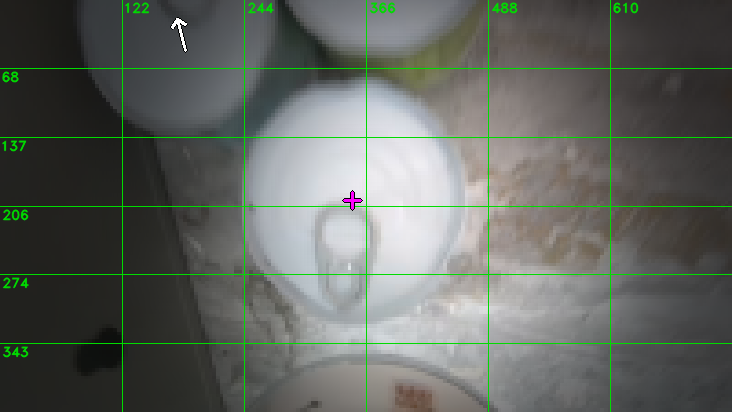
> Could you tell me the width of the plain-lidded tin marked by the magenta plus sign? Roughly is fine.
0.08m
